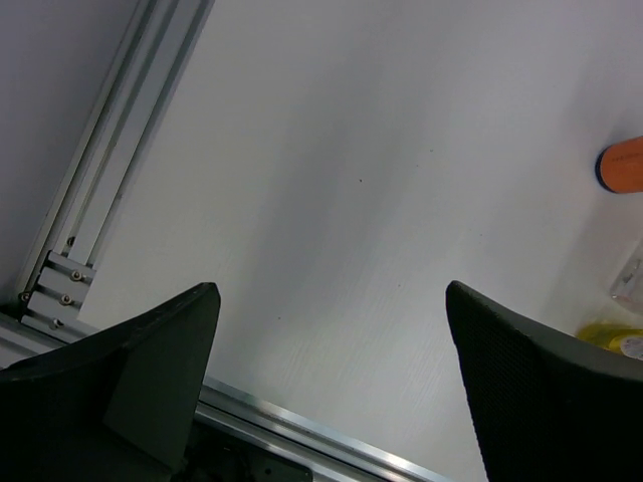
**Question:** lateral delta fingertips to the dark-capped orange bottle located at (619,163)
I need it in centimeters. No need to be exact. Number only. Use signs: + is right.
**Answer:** 30

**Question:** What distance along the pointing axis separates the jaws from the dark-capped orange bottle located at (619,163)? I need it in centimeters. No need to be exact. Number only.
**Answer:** 24

